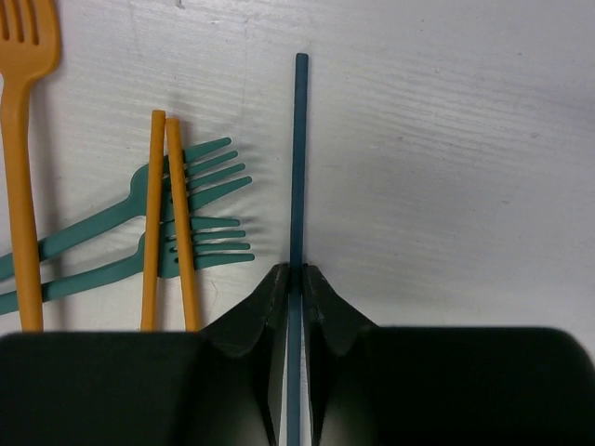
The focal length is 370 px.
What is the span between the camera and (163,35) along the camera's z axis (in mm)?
119

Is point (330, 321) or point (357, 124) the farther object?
point (357, 124)

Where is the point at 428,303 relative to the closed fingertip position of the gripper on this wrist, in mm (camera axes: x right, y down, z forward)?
(56, 14, 5)

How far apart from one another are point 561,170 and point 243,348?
13.3 centimetres

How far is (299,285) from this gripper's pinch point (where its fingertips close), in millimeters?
6

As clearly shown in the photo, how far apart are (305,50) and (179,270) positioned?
0.306ft

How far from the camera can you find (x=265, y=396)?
7.9 centimetres

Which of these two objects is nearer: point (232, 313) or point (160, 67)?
point (232, 313)

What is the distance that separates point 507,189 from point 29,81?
0.565 feet

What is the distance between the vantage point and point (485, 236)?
143mm

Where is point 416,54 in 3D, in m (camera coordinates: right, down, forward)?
(0.040, -0.055, 0.120)

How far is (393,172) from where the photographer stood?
0.13m

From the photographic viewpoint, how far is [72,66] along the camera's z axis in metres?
0.12

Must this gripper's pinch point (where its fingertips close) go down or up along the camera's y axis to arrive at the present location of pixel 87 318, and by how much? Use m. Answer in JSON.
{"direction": "down", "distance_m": 0.022}

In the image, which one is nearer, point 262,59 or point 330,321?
point 330,321

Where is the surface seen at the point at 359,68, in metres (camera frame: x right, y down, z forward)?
(0.022, -0.051, 0.122)

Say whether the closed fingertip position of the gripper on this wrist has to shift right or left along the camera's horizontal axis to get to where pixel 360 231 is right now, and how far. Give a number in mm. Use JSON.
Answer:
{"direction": "right", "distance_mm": 26}

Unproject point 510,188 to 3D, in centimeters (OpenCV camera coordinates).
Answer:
(8.1, -1.2, 13.6)

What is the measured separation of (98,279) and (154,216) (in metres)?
0.04

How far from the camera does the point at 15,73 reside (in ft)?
0.39

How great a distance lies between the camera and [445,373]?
0.03m

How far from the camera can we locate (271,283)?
0.384ft

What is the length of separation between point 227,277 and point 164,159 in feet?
0.17

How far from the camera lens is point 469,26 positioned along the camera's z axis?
0.12m

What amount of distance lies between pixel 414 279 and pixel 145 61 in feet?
0.42
